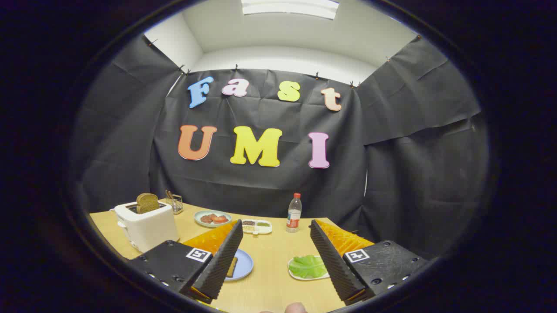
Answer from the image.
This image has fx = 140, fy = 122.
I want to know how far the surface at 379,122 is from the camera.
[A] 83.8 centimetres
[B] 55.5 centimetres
[A] 83.8 centimetres
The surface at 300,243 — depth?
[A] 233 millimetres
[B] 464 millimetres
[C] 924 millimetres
[B] 464 millimetres
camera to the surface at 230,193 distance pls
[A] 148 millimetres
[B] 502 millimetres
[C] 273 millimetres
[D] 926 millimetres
[D] 926 millimetres
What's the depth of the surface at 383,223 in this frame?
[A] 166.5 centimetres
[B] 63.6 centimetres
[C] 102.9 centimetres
[B] 63.6 centimetres
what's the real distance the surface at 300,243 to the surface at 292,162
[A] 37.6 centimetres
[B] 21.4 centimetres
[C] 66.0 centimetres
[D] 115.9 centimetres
[C] 66.0 centimetres
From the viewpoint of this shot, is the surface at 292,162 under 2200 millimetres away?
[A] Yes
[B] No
[A] Yes
